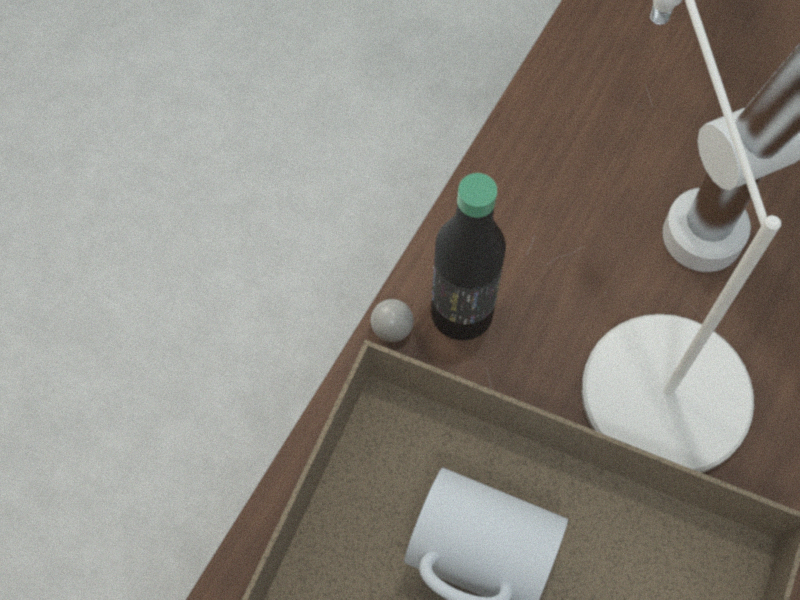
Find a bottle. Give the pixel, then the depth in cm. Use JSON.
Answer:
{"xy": [468, 262], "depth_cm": 95.7}

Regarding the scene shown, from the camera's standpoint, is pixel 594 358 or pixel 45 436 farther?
pixel 45 436

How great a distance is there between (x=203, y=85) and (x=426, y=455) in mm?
1402

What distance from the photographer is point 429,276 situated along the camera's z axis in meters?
1.122

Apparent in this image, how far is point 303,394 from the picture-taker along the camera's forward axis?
78.56 inches

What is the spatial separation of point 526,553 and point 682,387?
0.242 meters

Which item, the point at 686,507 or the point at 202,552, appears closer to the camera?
the point at 686,507

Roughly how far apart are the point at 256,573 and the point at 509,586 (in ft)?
0.664

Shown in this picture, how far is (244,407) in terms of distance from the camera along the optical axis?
198.5cm

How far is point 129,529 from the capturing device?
1.896 m

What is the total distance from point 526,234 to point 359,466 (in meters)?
0.287

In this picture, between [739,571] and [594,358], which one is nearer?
[739,571]

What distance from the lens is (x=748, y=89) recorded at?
121.4 cm

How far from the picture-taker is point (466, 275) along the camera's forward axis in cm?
96.7

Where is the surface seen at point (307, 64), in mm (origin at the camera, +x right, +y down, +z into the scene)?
(-183, -465, 2284)

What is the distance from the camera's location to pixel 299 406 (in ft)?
6.517

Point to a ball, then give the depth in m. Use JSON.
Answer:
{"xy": [392, 320], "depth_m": 1.060}

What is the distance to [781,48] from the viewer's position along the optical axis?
4.057 feet

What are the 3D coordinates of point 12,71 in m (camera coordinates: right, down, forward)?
(-0.761, -0.449, 2.274)
